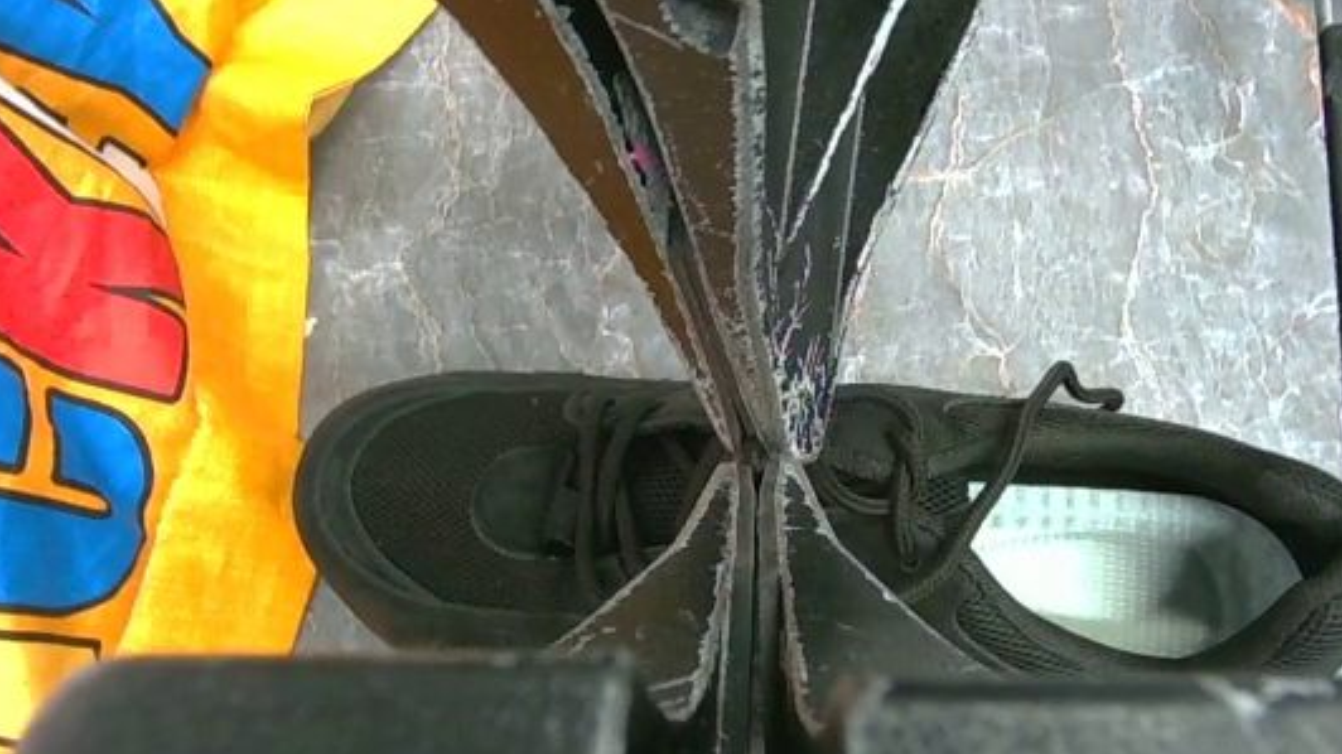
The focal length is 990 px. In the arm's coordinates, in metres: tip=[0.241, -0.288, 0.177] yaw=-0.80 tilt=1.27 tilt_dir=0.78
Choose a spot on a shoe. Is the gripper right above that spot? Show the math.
Shoe: pixel (472, 508)
Where the gripper would land: (786, 627)
Gap right in the image: about -0.075 m
Gap up in the image: about 0.019 m
Image right, in the arm's axes = (cos(yaw), sin(yaw)) = (cos(-0.80), sin(-0.80)) = (0.697, -0.717)
Image up, in the arm's axes = (-sin(yaw), cos(yaw)) = (0.717, 0.697)
Move = gap right * image right + gap up * image up = -0.075 * (0.697, -0.717) + 0.019 * (0.717, 0.697) = (-0.039, 0.067) m
Goal = tip + move = (0.241, -0.288) + (-0.039, 0.067) = (0.202, -0.221) m
Length of the move = sqrt((-0.039)^2 + 0.067^2) = 0.078 m
Lined up (within 0.02 m)? 0.078 >= 0.02, so no
